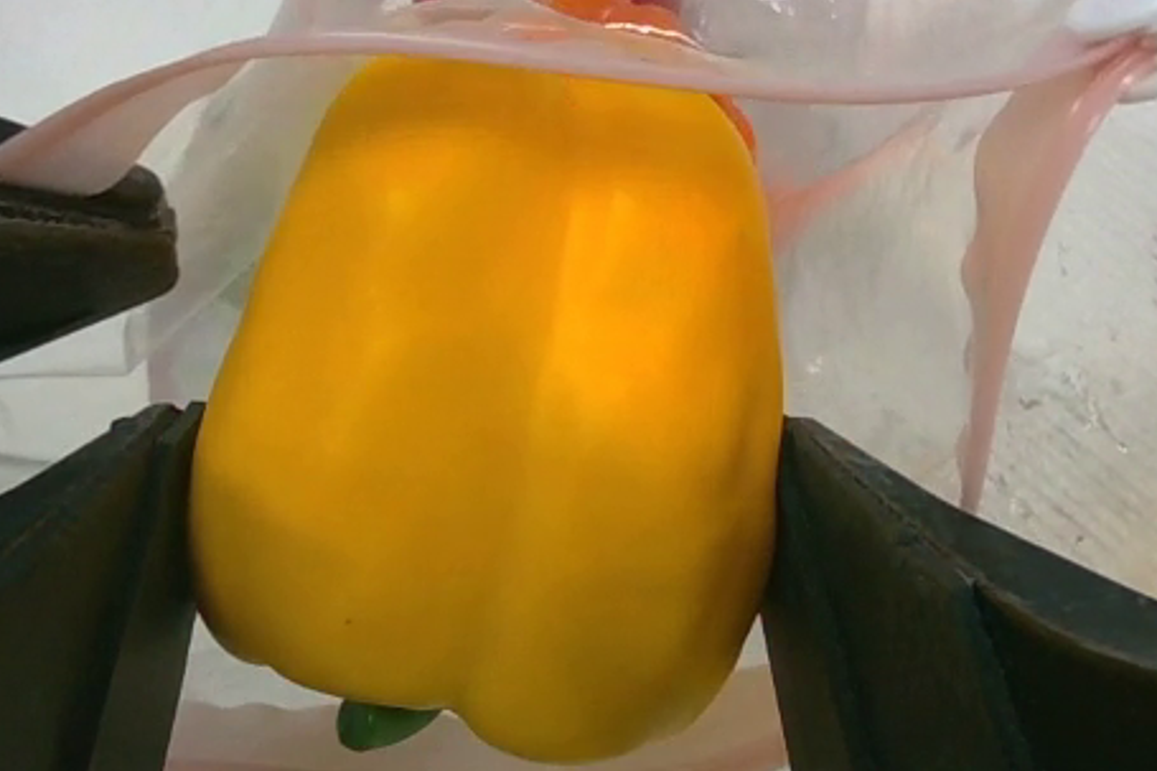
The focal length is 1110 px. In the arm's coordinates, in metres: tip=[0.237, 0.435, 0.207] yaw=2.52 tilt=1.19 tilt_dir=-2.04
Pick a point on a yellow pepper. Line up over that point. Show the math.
Yellow pepper: pixel (489, 444)
Going straight down, the gripper lands at: (478, 431)
Offset right in the image ≈ 0.012 m
Offset up in the image ≈ -0.007 m
Image right, in the arm's axes = (cos(yaw), sin(yaw)) = (cos(2.52), sin(2.52)) = (-0.813, 0.582)
Image up, in the arm's axes = (-sin(yaw), cos(yaw)) = (-0.582, -0.813)
Move = offset right · image right + offset up · image up = 0.012 · (-0.813, 0.582) + (-0.007) · (-0.582, -0.813) = (-0.006, 0.013) m
New position = tip + move = (0.237, 0.435) + (-0.006, 0.013) = (0.231, 0.448) m
Distance to move = √((-0.006)² + 0.013²) = 0.014 m
Lined up before moving (within 0.02 m)? 0.014 < 0.02, so yes
